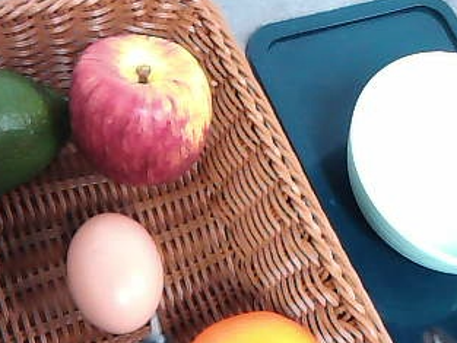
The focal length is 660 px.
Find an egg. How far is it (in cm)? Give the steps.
Pixel: (113, 259)
Endpoints: (115, 213), (115, 332)
Size in the image = 332 - 213 = 119 px
Physical size: about 5.7 cm
Distance from the camera = focal length * physical size / size in the image = 660 * 5.7 / 119 = 31.6 cm
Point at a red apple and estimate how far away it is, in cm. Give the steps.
Pixel: (142, 95)
Endpoints: (140, 35), (140, 184)
Size in the image = 184 - 35 = 149 px
Physical size: about 7.5 cm
Distance from the camera = focal length * physical size / size in the image = 660 * 7.5 / 149 = 33.2 cm
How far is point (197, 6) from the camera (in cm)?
36.7
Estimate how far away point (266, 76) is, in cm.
43.3
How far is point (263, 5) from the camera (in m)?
0.460
